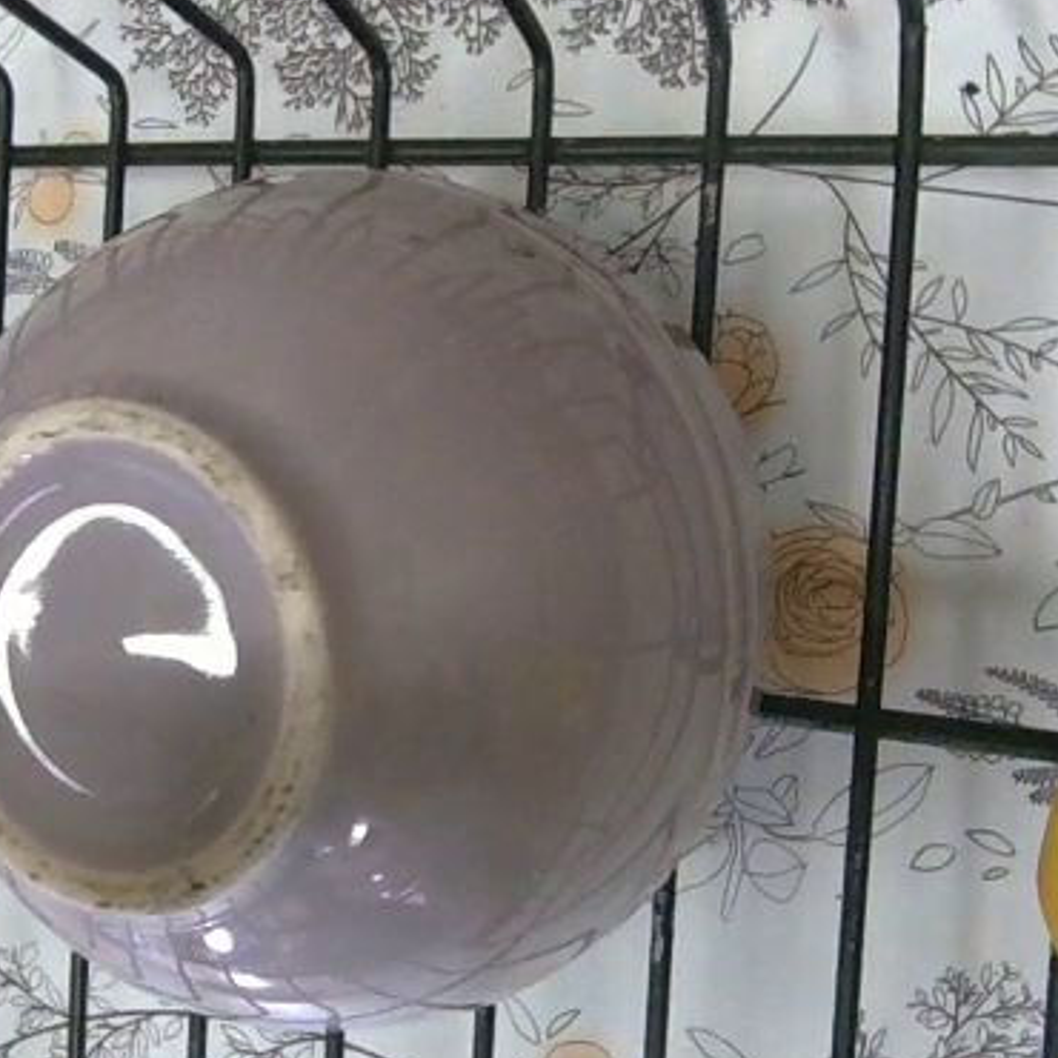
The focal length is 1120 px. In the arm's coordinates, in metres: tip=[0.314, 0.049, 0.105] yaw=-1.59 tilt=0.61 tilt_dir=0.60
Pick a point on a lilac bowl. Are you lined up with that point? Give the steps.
Lilac bowl: at (356, 613)
Spot straight below the gripper: (514, 814)
Offset right in the image ≈ -0.009 m
Offset up in the image ≈ 0.019 m
Image right, in the arm's axes = (cos(yaw), sin(yaw)) = (cos(-1.59), sin(-1.59)) = (-0.019, -1.000)
Image up, in the arm's axes = (-sin(yaw), cos(yaw)) = (1.000, -0.019)
Move = offset right × image right + offset up × image up = -0.009 × (-0.019, -1.000) + 0.019 × (1.000, -0.019) = (0.019, 0.009) m
New position = tip + move = (0.314, 0.049) + (0.019, 0.009) = (0.333, 0.058) m
Length of the move = √(0.019² + 0.009²) = 0.021 m
Lined up (within 0.02 m)? 0.021 ≥ 0.02, so no
